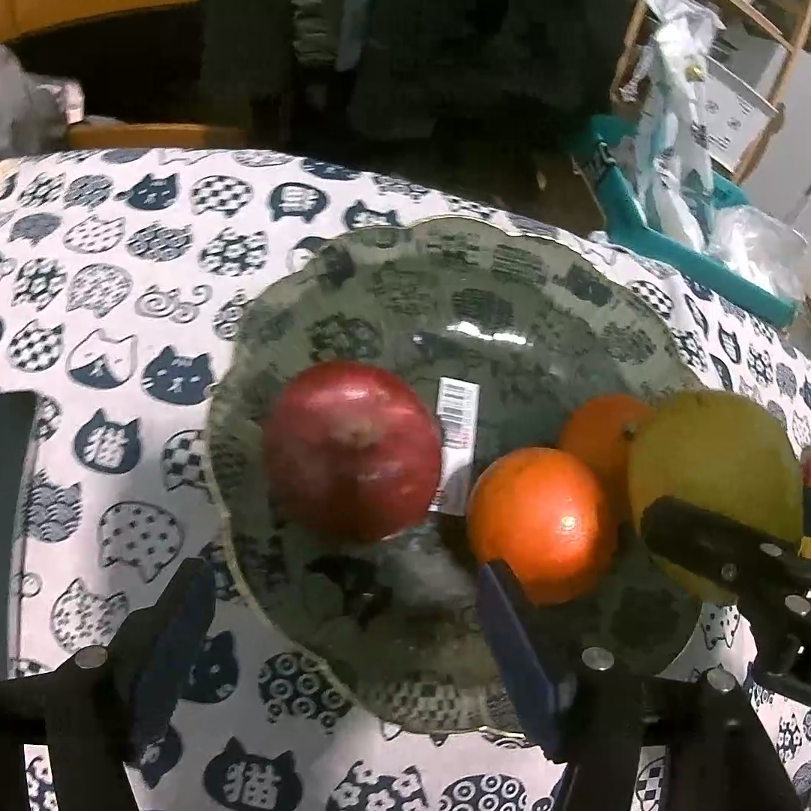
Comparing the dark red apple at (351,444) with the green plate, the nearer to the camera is the dark red apple.
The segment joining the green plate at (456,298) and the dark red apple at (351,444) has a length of 6 inches.
